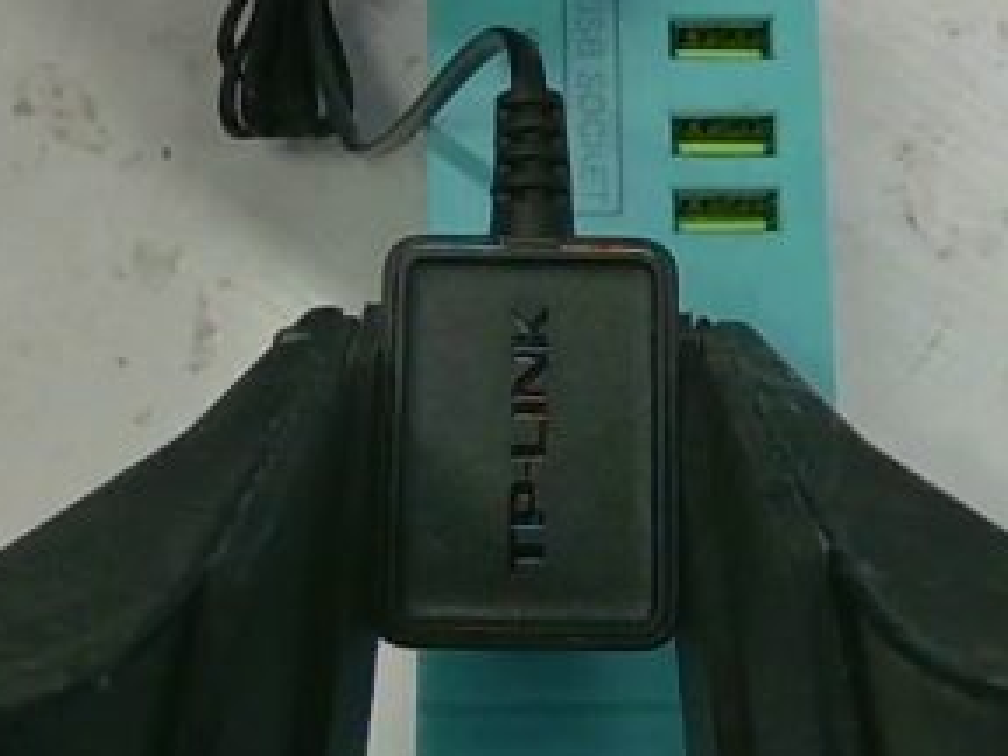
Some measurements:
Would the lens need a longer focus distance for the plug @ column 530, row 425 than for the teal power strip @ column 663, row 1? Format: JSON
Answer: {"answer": "no"}
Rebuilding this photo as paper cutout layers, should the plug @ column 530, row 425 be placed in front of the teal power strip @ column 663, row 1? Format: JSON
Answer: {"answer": "yes"}
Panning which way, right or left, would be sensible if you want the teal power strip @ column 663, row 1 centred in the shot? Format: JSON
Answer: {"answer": "right"}
